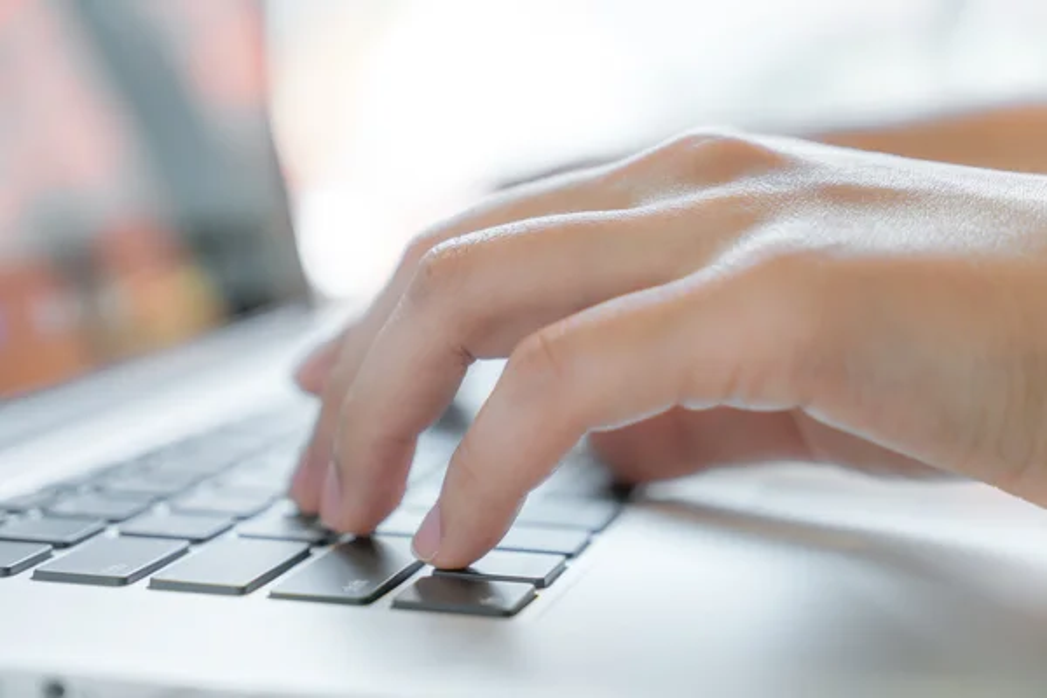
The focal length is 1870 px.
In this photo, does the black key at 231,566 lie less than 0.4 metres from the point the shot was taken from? Yes
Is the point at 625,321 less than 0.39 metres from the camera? Yes
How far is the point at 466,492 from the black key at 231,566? ~0.028 metres
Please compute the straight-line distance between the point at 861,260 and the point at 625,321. ~0.026 metres
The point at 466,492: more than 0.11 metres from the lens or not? Yes
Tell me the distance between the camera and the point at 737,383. ~0.198 metres
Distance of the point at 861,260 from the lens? ~0.199 metres
